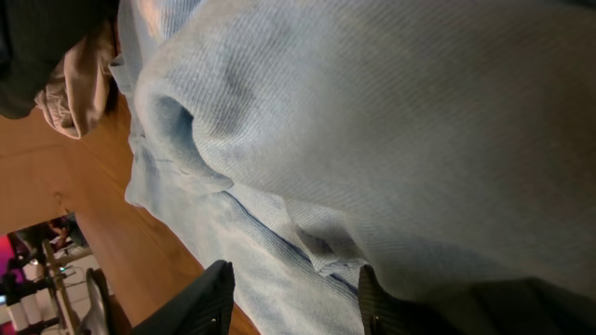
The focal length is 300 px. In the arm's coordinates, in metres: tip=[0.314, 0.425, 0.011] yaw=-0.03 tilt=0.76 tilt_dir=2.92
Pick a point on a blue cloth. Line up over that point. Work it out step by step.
Blue cloth: pixel (363, 133)
Going straight down, the gripper lands at: (322, 258)
Offset right in the picture ≈ 0.022 m
Offset up in the picture ≈ 0.050 m
Picture right, in the arm's axes = (cos(yaw), sin(yaw)) = (cos(-0.03), sin(-0.03)) = (1.000, -0.030)
Picture up, in the arm's axes = (-sin(yaw), cos(yaw)) = (0.030, 1.000)
Move = offset right × picture right + offset up × picture up = 0.022 × (1.000, -0.030) + 0.050 × (0.030, 1.000) = (0.024, 0.049) m
Goal = tip + move = (0.314, 0.425) + (0.024, 0.049) = (0.338, 0.474) m
Distance to move = √(0.024² + 0.049²) = 0.055 m
Lined up to begin with (within 0.02 m)? 0.055 ≥ 0.02, so no
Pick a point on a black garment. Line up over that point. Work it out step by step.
Black garment: pixel (47, 24)
Going straight down, the gripper lands at: (322, 258)
Offset right in the picture ≈ -0.197 m
Offset up in the picture ≈ 0.091 m
Picture right, in the arm's axes = (cos(yaw), sin(yaw)) = (cos(-0.03), sin(-0.03)) = (1.000, -0.030)
Picture up, in the arm's axes = (-sin(yaw), cos(yaw)) = (0.030, 1.000)
Move = offset right × picture right + offset up × picture up = -0.197 × (1.000, -0.030) + 0.091 × (0.030, 1.000) = (-0.194, 0.097) m
Goal = tip + move = (0.314, 0.425) + (-0.194, 0.097) = (0.120, 0.522) m
Distance to move = √((-0.194)² + 0.097²) = 0.217 m
Lined up to begin with (within 0.02 m)? 0.217 ≥ 0.02, so no
